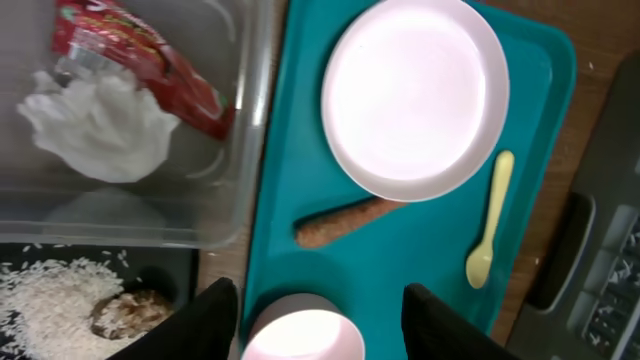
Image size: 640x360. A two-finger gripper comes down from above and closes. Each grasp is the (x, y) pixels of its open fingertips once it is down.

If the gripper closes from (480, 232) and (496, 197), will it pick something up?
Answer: No

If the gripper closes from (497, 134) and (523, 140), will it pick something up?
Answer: No

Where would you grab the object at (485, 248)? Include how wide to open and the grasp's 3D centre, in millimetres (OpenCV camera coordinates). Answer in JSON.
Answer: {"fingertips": [[474, 221], [499, 220]], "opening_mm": 35, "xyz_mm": [191, 46, 370]}

